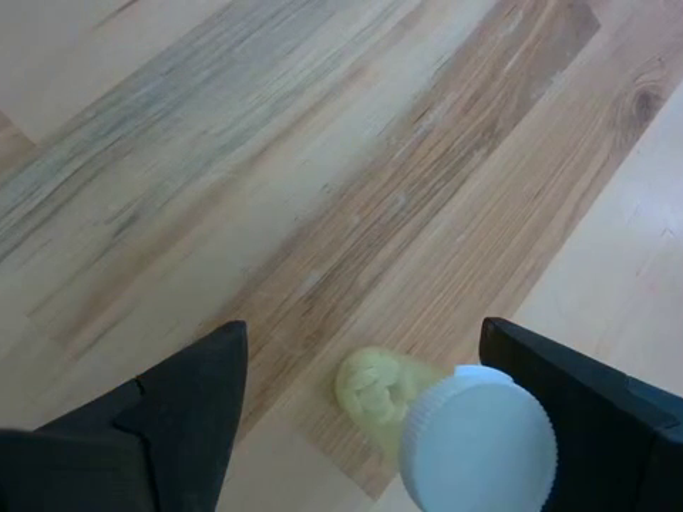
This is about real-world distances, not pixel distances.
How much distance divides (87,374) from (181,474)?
0.05 m

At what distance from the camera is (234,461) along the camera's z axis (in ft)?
0.39

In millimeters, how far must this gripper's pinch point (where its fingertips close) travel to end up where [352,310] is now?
25

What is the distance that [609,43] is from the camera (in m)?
0.19

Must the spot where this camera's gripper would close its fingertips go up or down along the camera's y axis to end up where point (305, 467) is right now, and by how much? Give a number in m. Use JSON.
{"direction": "down", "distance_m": 0.038}

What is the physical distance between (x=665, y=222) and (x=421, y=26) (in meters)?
0.13

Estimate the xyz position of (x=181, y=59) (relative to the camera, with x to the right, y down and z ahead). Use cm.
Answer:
(-4.3, -5.2, 12.0)

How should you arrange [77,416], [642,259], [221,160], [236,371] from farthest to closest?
[642,259] > [221,160] > [236,371] > [77,416]

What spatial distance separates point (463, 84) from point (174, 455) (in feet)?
0.46

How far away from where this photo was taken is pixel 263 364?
0.12m

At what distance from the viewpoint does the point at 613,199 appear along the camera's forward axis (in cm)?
18.1

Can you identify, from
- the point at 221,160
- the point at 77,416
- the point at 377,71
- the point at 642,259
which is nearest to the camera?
the point at 77,416

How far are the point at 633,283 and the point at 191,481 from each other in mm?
178

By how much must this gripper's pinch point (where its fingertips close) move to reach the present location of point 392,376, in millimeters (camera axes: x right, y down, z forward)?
(8, 12, 12)

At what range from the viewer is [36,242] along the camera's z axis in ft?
0.34

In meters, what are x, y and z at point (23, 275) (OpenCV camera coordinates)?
(-0.074, 0.004, 0.103)

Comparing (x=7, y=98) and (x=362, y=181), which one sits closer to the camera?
(x=7, y=98)

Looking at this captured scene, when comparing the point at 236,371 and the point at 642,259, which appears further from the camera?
the point at 642,259

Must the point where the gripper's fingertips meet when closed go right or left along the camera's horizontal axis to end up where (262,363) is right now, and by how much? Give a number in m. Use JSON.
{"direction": "left", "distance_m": 0.027}

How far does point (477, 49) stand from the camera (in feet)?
0.53

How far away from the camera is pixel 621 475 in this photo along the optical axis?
0.07 meters

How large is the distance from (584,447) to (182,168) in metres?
0.10

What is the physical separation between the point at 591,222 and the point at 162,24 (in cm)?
15.9

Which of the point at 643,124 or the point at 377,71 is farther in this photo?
the point at 643,124

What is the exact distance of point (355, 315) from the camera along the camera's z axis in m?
0.14

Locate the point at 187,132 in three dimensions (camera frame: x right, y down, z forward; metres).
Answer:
(-0.041, -0.032, 0.120)

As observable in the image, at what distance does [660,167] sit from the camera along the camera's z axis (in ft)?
0.63
